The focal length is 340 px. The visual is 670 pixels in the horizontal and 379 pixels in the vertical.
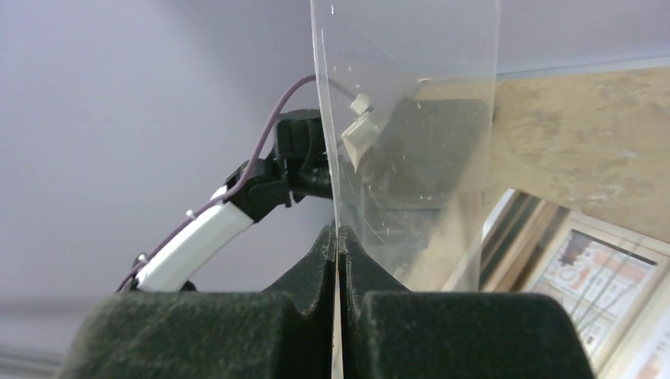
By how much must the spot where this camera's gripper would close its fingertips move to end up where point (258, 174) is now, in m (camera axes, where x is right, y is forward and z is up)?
(-0.108, 0.307, 0.042)

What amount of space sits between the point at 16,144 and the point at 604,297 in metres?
0.99

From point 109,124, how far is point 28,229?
0.26m

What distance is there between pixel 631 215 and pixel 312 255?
19.56 inches

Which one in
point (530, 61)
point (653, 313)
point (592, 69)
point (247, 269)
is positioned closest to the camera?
point (653, 313)

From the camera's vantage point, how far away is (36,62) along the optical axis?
2.069 feet

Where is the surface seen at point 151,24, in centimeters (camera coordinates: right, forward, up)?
(-38.8, 69.3, 34.8)

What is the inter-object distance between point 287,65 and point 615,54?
0.64 m

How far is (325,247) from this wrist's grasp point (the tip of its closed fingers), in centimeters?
3.9

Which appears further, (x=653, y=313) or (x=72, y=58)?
(x=72, y=58)

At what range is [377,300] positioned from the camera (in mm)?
34

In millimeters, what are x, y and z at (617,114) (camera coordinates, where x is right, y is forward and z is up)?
(406, 498, 119)

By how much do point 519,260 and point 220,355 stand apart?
0.57m

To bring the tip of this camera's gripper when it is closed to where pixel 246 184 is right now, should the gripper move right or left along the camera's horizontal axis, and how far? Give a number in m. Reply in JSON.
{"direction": "left", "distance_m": 0.125}

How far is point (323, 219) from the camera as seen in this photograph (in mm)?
949

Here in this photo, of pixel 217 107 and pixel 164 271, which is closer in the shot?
pixel 164 271

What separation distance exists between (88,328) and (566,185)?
0.60m

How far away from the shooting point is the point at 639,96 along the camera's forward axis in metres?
0.48

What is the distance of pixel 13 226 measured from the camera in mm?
672

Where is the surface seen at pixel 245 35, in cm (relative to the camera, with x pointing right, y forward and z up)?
(-21.8, 77.4, 36.1)

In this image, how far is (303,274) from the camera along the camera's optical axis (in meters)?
0.09

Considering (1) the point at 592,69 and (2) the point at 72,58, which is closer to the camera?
(1) the point at 592,69

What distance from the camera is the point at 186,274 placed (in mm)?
478

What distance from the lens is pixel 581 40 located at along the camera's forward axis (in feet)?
1.77

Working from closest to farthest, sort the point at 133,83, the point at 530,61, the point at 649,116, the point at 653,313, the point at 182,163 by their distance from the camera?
the point at 653,313 → the point at 649,116 → the point at 530,61 → the point at 133,83 → the point at 182,163

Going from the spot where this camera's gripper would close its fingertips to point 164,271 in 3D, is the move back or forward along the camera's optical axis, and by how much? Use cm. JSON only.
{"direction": "forward", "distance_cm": 31.4}

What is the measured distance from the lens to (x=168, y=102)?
0.74 metres
